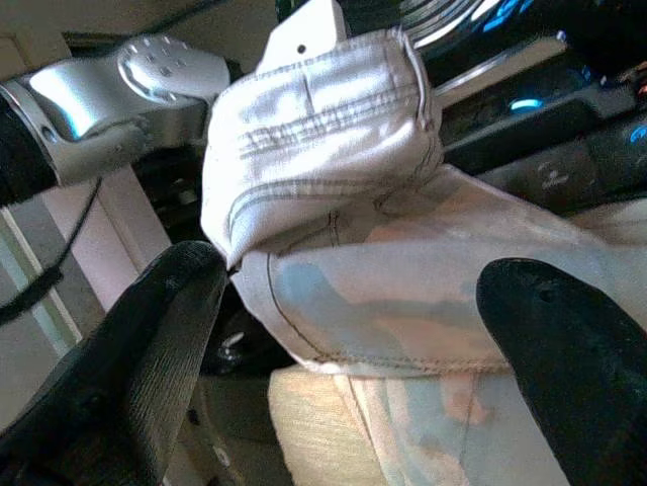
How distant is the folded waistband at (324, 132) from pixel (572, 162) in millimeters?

Between pixel (572, 162) and the folded waistband at (324, 132), the distance is 386 mm.

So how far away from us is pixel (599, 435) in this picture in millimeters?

From the viewpoint of this photo, pixel (599, 435) is 63 mm away.

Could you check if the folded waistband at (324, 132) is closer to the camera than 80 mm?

no

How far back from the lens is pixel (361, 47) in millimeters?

The estimated depth of pixel (361, 47) from the camera is 171 mm.

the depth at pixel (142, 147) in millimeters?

Seen from the camera, pixel (142, 147) lies at a depth of 226 mm.

